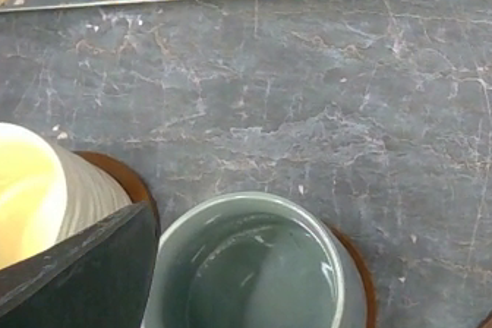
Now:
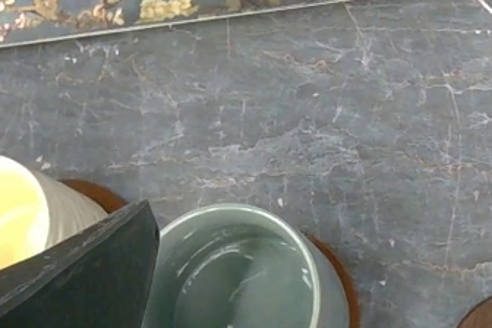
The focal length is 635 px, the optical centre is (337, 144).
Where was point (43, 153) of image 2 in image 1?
[60, 121]
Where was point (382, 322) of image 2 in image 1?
[399, 320]
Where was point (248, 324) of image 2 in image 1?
[263, 313]
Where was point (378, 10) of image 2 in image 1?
out of view
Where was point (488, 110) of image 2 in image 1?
out of view
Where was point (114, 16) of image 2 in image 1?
out of view
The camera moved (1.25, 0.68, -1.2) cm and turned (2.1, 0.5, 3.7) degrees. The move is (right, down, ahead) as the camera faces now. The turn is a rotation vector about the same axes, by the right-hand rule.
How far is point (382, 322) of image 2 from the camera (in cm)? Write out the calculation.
In image 1: (399, 320)
Lens distortion: small
Corrected for the turn = (399, 320) rotated by (-2.1, -0.5, -3.7) degrees = (406, 341)
Disparity in x = 406 - 382 = 24 px
Pixels from centre = 406 - 337 = 69 px
Depth = (focal length × move right - pixels from centre × move ahead) / disparity = (635 × 1.25 - 69 × (-1.2)) / 24 = (793.75 - (-82.8)) / 24 = 876.55 / 24 = 36.5 cm
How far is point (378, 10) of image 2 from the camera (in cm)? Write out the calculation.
In image 1: out of view, so can't triangulate
Estimated depth ≈ 43.0 cm
